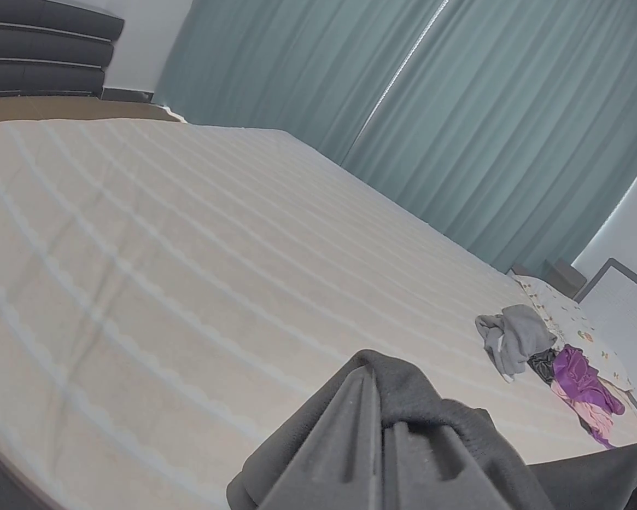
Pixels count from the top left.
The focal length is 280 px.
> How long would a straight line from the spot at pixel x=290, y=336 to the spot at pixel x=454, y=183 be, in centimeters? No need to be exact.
Roughly 150 centimeters.
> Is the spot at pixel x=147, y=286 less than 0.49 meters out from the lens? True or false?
True.
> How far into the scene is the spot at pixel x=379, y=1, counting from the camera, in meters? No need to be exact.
Roughly 1.25 meters.
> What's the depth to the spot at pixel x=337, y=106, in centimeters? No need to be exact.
Roughly 158 centimeters.
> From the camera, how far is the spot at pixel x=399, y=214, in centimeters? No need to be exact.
Roughly 122 centimeters.
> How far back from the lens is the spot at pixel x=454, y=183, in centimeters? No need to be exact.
Roughly 152 centimeters.
